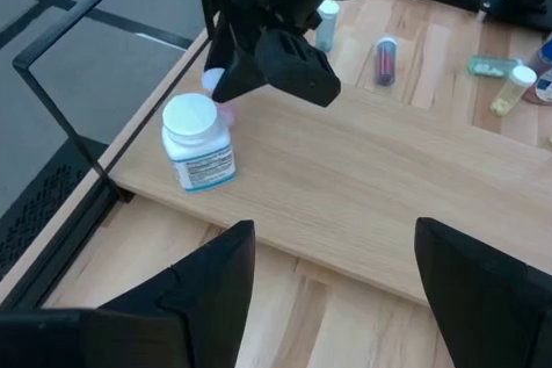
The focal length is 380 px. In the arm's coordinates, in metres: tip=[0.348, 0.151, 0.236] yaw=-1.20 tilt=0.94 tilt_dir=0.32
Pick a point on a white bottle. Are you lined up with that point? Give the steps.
White bottle: at (197, 144)
Going straight down, the gripper lands at: (293, 357)
Error right in the image ≈ -0.078 m
Error up in the image ≈ 0.123 m
Image right, in the arm's axes = (cos(yaw), sin(yaw)) = (cos(-1.20), sin(-1.20)) = (0.362, -0.932)
Image up, in the arm's axes = (-sin(yaw), cos(yaw)) = (0.932, 0.362)
Move = error right * image right + error up * image up = -0.078 * (0.362, -0.932) + 0.123 * (0.932, 0.362) = (0.086, 0.117) m
Goal = tip + move = (0.348, 0.151) + (0.086, 0.117) = (0.434, 0.268) m
Length of the move = sqrt(0.086^2 + 0.117^2) = 0.145 m
Lined up (within 0.02 m)? 0.145 >= 0.02, so no
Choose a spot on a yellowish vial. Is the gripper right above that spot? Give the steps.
Yellowish vial: at (522, 76)
Going straight down, the gripper lands at: (293, 357)
Error right in the image ≈ 0.250 m
Error up in the image ≈ 0.275 m
Image right, in the arm's axes = (cos(yaw), sin(yaw)) = (cos(-1.20), sin(-1.20)) = (0.362, -0.932)
Image up, in the arm's axes = (-sin(yaw), cos(yaw)) = (0.932, 0.362)
Move = error right * image right + error up * image up = 0.250 * (0.362, -0.932) + 0.275 * (0.932, 0.362) = (0.347, -0.133) m
Goal = tip + move = (0.348, 0.151) + (0.347, -0.133) = (0.695, 0.018) m
Length of the move = sqrt(0.347^2 + (-0.133)^2) = 0.372 m
Lined up (within 0.02 m)? 0.372 >= 0.02, so no
